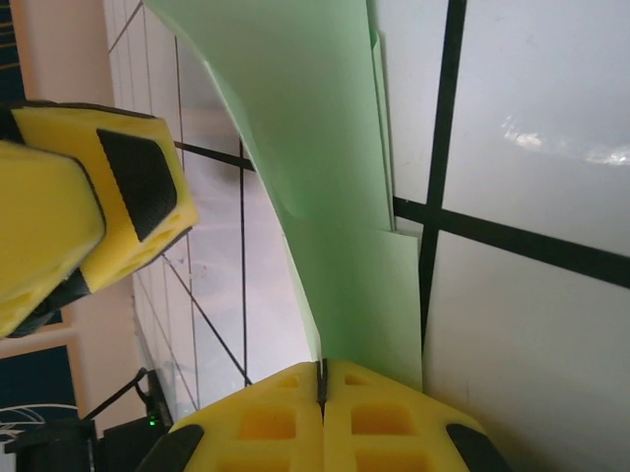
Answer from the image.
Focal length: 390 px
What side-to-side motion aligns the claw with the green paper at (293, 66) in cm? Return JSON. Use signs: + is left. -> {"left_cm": 0.7}
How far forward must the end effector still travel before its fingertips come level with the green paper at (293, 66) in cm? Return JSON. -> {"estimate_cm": 2.9}
